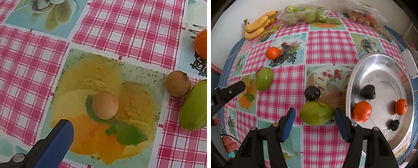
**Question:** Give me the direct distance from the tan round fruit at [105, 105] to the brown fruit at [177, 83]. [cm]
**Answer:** 7 cm.

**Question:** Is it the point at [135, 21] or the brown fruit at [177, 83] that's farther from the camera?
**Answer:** The point at [135, 21].

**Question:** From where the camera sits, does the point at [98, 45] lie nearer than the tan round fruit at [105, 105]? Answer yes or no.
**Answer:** No.

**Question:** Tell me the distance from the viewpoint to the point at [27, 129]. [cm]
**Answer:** 17 cm.

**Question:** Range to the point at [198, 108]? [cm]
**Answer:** 14 cm.

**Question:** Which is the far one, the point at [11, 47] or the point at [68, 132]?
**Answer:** The point at [11, 47].

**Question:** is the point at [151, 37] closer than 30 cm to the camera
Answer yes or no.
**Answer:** Yes.

